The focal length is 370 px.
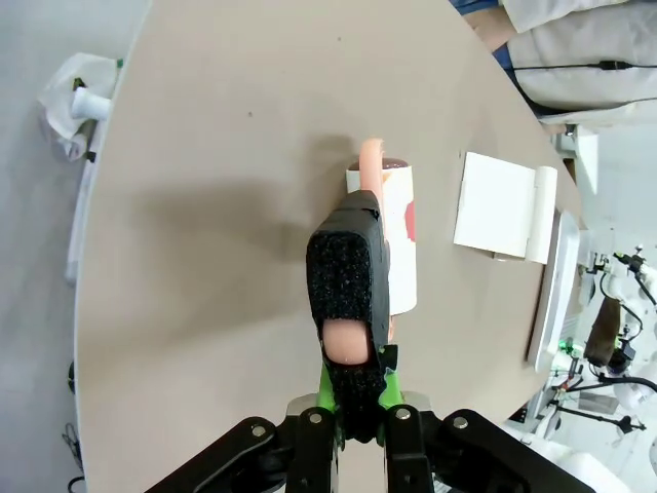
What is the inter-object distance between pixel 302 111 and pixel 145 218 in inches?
4.68

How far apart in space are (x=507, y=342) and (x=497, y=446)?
0.577 meters

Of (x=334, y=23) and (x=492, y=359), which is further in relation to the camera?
(x=492, y=359)

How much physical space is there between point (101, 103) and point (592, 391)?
10.756 feet

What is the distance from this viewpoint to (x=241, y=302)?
216mm

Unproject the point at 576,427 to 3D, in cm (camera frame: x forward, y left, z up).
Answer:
(300.9, -262.4, -185.7)

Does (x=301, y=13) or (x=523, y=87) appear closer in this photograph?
(x=301, y=13)

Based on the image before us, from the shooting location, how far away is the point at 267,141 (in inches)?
8.40

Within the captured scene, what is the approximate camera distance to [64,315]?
78.1 cm

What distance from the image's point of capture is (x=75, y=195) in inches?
30.74

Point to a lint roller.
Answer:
(400, 241)

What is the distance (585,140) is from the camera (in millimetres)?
1071

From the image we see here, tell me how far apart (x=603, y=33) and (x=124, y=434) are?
2.599 feet

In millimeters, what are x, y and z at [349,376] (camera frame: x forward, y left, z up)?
(107, -6, -37)

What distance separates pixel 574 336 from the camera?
2.493 metres

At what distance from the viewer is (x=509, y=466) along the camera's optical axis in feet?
0.242

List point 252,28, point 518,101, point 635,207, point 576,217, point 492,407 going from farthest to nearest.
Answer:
point 635,207
point 576,217
point 492,407
point 518,101
point 252,28

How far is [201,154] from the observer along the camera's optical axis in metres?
0.186
